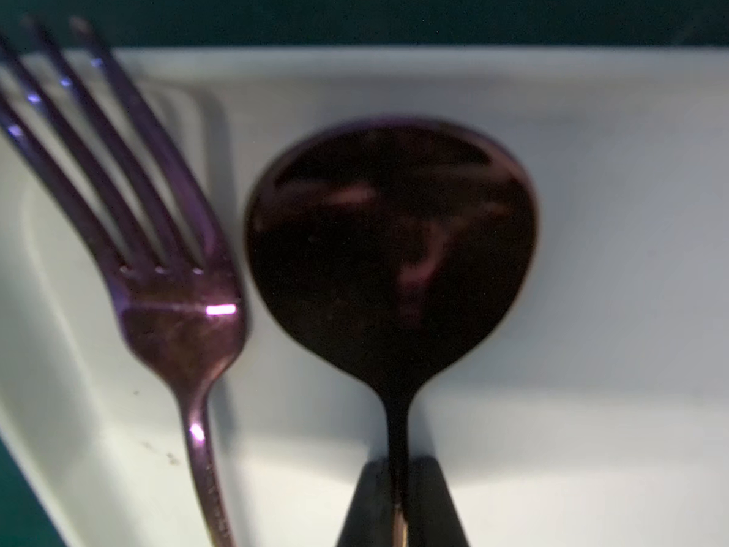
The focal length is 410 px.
does the white tray at pixel x=693, y=225 exceed 10 centimetres in distance from the camera
(Y/N)

N

what is distance between the white tray at pixel x=693, y=225 and pixel x=163, y=191
Roughly is fine. Spell it out.

nine centimetres

Tell me the distance from the camera to pixel x=280, y=245. Roughly is fine. Spell it out.

seven centimetres

Given 3 centimetres, is pixel x=163, y=191 nearer the camera than that? (Y/N)

N

Estimate depth: pixel x=47, y=368. Roughly is fine. Spell it out.

eight centimetres

Could you estimate how far pixel x=387, y=310 is from the camera? Roughly is fine. Spell it out.

seven centimetres

